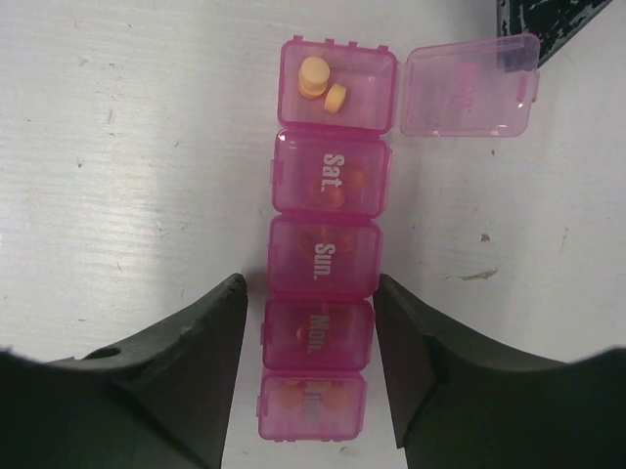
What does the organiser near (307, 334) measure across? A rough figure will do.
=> 25 mm
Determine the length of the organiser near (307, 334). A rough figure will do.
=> 39 mm
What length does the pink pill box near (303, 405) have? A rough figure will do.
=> 39 mm
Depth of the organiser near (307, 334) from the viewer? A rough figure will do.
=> 134 mm
